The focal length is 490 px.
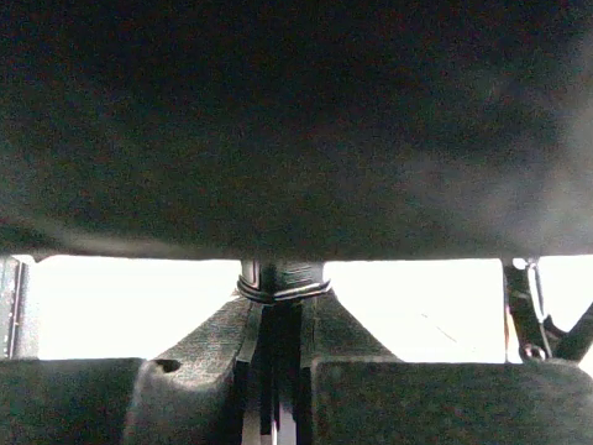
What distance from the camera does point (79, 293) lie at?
1.554 ft

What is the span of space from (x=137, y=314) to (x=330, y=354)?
17.39 inches

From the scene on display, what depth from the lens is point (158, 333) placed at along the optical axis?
48.7cm

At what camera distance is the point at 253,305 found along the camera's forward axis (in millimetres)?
104

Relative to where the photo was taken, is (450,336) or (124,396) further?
(450,336)

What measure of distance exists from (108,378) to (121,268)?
0.48m

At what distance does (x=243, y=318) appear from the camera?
0.319 ft

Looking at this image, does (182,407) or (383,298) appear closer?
(182,407)

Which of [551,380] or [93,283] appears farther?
[93,283]

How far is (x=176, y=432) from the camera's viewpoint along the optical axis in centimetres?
4.3

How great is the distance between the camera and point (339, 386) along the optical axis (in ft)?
0.11

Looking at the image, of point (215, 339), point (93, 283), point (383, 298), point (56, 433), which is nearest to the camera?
point (56, 433)

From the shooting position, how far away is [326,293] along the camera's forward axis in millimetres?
113

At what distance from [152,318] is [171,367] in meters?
0.44

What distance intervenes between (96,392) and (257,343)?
0.178ft

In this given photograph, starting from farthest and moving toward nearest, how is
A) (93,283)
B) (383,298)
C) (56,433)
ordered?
1. (383,298)
2. (93,283)
3. (56,433)

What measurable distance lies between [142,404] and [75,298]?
0.48 meters

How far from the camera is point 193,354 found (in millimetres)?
80

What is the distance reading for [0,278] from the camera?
45.9 cm

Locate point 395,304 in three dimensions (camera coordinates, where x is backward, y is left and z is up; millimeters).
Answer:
(-557, -114, -94)

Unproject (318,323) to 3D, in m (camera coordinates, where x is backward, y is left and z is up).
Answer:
(-0.094, -0.004, -0.019)

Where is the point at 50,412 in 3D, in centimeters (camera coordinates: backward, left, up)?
(-3.2, 1.6, -1.2)
